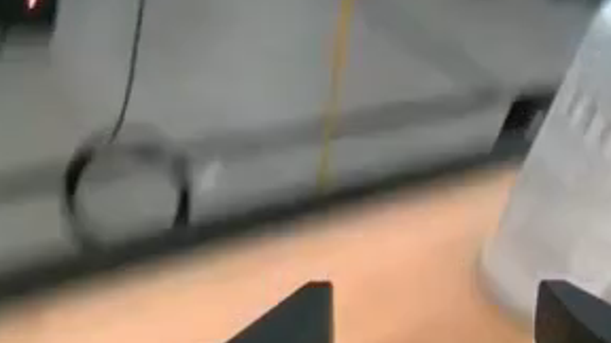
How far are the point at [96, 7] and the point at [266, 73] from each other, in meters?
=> approx 0.709 m
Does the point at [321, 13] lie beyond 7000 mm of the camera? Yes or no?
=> no
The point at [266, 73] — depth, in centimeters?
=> Looks like 257.7 cm.
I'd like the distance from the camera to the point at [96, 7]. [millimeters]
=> The point at [96, 7] sits about 2700 mm away.
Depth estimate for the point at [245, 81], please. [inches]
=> I'd estimate 97.7 in.
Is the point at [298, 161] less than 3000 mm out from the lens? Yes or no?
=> yes
